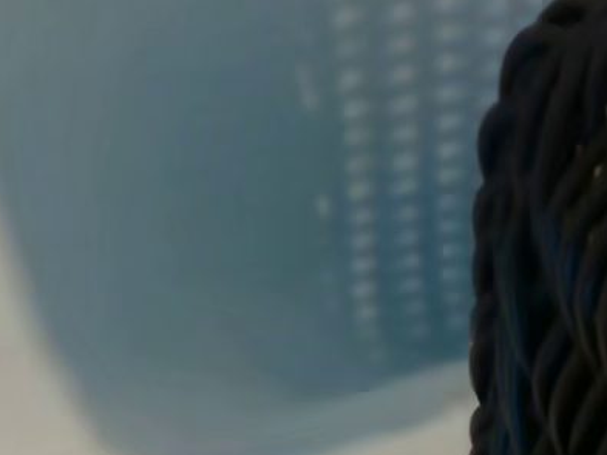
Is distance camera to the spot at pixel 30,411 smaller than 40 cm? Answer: Yes
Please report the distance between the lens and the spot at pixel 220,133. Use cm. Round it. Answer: That's 19 cm.
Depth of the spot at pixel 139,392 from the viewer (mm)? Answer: About 217 mm from the camera.
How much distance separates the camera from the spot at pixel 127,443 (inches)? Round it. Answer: Roughly 9 in from the viewpoint.
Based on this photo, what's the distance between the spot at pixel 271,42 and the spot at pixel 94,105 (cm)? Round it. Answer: approx 4 cm
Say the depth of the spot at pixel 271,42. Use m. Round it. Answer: Estimated at 0.19 m.
